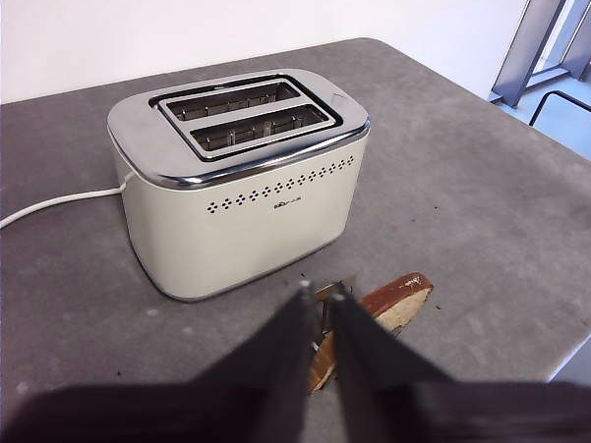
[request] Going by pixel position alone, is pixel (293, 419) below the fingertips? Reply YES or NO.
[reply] YES.
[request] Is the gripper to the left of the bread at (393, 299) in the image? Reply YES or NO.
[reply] YES
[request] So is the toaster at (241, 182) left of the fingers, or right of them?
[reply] That's left.
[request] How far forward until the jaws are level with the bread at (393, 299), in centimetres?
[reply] The bread at (393, 299): 20.7 centimetres.
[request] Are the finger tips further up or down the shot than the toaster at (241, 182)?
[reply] In the shot, the finger tips appear further down.
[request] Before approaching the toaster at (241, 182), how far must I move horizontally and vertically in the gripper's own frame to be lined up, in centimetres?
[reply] Shift 7.0 centimetres to the left and 4.3 centimetres down.
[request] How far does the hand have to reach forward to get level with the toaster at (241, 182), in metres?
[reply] Still 0.256 metres.
